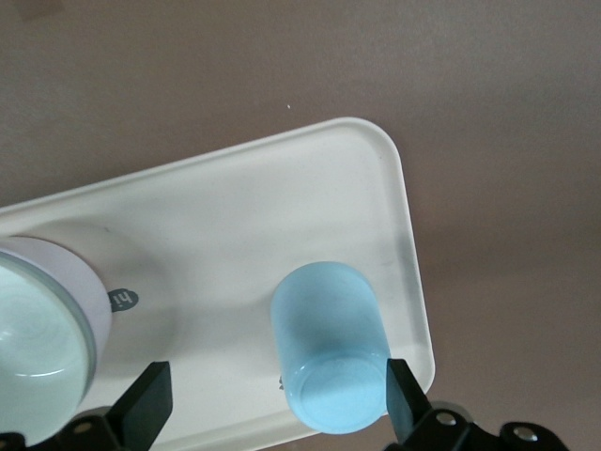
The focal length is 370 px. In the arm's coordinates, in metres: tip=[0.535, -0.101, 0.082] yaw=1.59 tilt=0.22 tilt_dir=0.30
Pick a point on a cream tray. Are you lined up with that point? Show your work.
Cream tray: pixel (400, 187)
Going straight down, the gripper lands at: (279, 286)
Error right in the picture ≈ 0.080 m
Error up in the picture ≈ 0.063 m
Picture right, in the arm's axes = (cos(yaw), sin(yaw)) = (cos(1.59), sin(1.59)) = (-0.019, 1.000)
Picture up, in the arm's axes = (-sin(yaw), cos(yaw)) = (-1.000, -0.019)
Move = error right × picture right + error up × picture up = 0.080 × (-0.019, 1.000) + 0.063 × (-1.000, -0.019) = (-0.065, 0.079) m
Goal = tip + move = (0.535, -0.101) + (-0.065, 0.079) = (0.470, -0.022) m
Length of the move = √((-0.065)² + 0.079²) = 0.102 m
Lined up (within 0.02 m)? 0.102 ≥ 0.02, so no
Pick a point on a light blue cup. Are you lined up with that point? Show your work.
Light blue cup: pixel (331, 345)
Going straight down, the gripper lands at: (279, 286)
Error right in the picture ≈ 0.025 m
Error up in the picture ≈ 0.005 m, after correcting for the viewing angle (in raw pixels, the point is below the landing spot)
Picture right, in the arm's axes = (cos(yaw), sin(yaw)) = (cos(1.59), sin(1.59)) = (-0.019, 1.000)
Picture up, in the arm's axes = (-sin(yaw), cos(yaw)) = (-1.000, -0.019)
Move = error right × picture right + error up × picture up = 0.025 × (-0.019, 1.000) + 0.005 × (-1.000, -0.019) = (-0.005, 0.025) m
Goal = tip + move = (0.535, -0.101) + (-0.005, 0.025) = (0.530, -0.076) m
Length of the move = √((-0.005)² + 0.025²) = 0.025 m
Lined up (within 0.02 m)? 0.025 ≥ 0.02, so no
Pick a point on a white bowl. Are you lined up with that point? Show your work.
White bowl: pixel (46, 337)
Going straight down, the gripper lands at: (279, 286)
Error right in the picture ≈ -0.149 m
Error up in the picture ≈ -0.023 m
Picture right, in the arm's axes = (cos(yaw), sin(yaw)) = (cos(1.59), sin(1.59)) = (-0.019, 1.000)
Picture up, in the arm's axes = (-sin(yaw), cos(yaw)) = (-1.000, -0.019)
Move = error right × picture right + error up × picture up = -0.149 × (-0.019, 1.000) + (-0.023) × (-1.000, -0.019) = (0.026, -0.149) m
Goal = tip + move = (0.535, -0.101) + (0.026, -0.149) = (0.561, -0.250) m
Length of the move = √(0.026² + (-0.149)²) = 0.151 m
Lined up (within 0.02 m)? 0.151 ≥ 0.02, so no
